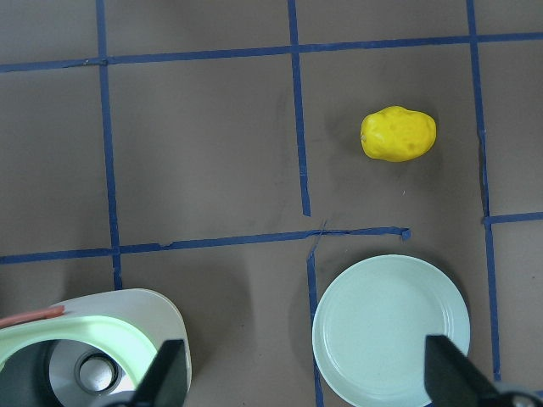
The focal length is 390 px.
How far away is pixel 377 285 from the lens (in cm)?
50.2

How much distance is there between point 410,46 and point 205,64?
0.877ft

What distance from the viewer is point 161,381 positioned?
0.378 feet

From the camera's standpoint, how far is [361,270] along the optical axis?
495mm

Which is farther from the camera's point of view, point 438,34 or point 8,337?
point 438,34

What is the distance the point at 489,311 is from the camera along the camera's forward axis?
519 mm

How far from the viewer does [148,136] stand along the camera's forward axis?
498 millimetres

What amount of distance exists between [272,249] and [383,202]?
158 millimetres

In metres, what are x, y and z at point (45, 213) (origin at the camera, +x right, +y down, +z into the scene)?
(-0.291, 0.016, 0.492)

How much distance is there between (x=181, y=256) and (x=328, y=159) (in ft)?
0.741

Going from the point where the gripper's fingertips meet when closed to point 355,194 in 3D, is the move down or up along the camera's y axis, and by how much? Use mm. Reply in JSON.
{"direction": "up", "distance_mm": 68}

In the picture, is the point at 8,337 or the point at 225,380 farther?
the point at 225,380

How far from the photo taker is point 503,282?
520mm

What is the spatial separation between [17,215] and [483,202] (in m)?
0.600

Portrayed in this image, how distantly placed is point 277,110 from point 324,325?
0.279 metres

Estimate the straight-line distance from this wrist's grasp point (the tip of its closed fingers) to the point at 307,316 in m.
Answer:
0.361

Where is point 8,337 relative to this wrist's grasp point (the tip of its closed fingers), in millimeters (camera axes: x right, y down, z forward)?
(-235, 55, 167)

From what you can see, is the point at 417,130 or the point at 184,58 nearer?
the point at 417,130

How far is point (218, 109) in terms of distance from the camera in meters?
0.502

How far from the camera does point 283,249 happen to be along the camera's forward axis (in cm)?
50.7

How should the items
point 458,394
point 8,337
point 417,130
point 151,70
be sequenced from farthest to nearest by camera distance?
point 151,70
point 417,130
point 8,337
point 458,394

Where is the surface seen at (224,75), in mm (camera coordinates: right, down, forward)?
(-67, -161, 502)

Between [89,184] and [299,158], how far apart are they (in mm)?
268

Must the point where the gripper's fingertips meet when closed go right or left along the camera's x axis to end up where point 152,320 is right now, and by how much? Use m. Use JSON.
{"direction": "left", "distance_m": 0.131}

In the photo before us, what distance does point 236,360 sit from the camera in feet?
1.654

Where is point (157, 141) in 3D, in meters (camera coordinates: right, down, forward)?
(-0.152, -0.076, 0.498)

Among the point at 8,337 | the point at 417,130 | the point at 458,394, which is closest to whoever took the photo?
the point at 458,394
